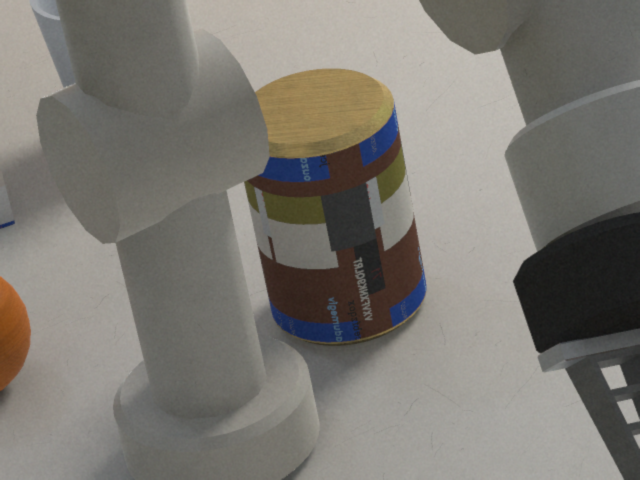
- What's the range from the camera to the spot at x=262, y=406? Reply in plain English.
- The depth of the spot at x=262, y=406 is 126 cm.
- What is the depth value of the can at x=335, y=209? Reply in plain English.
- The camera depth at the can at x=335, y=209 is 131 cm.
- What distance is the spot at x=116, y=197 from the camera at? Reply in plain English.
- In this image, the depth of the spot at x=116, y=197 is roughly 118 cm.
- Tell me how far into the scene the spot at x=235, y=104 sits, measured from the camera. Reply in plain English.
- From the viewpoint of this photo, the spot at x=235, y=104 is 119 cm away.
